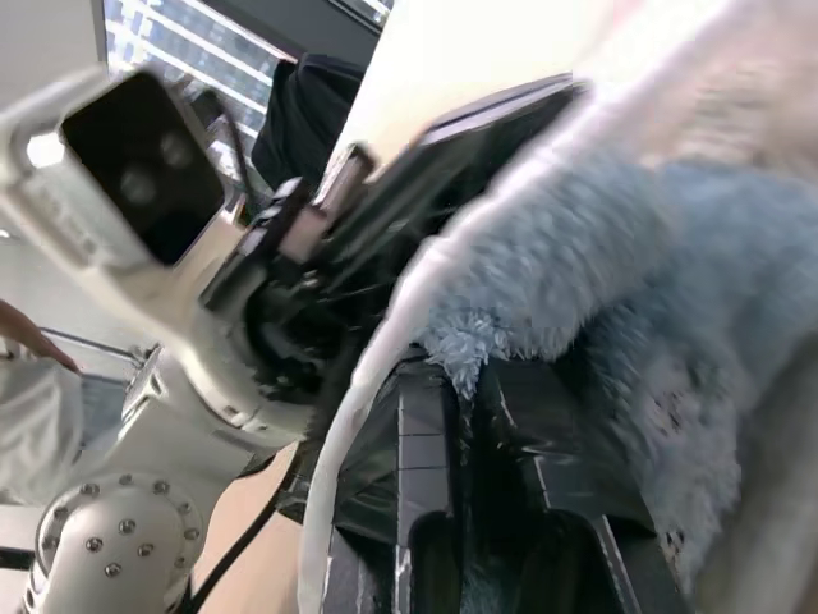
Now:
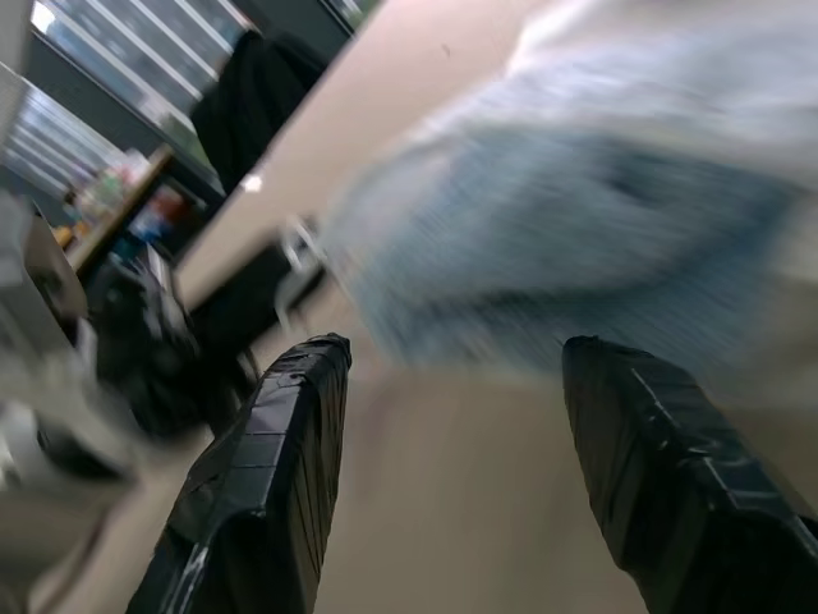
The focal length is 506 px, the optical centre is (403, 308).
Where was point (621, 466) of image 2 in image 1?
on the gripper
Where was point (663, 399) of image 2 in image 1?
on the gripper
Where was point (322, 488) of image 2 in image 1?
on the gripper
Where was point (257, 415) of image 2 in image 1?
on the gripper
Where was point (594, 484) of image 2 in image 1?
on the gripper
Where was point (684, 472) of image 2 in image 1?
on the gripper
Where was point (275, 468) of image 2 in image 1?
on the gripper
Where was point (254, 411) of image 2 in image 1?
on the gripper
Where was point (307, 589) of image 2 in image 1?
on the gripper
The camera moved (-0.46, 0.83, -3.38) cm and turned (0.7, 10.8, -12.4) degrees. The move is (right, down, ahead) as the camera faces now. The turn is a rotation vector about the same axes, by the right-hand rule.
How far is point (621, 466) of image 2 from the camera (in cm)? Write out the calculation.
Match in image 1: it moves with the camera, so can't triangulate
Depth ~ 7.0 cm
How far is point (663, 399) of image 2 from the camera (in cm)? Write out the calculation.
Match in image 1: it moves with the camera, so can't triangulate
Depth ~ 6.8 cm
